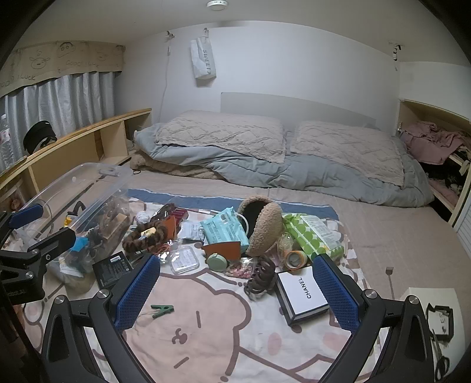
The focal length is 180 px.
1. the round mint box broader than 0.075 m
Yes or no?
no
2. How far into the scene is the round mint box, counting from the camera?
approx. 0.423 m
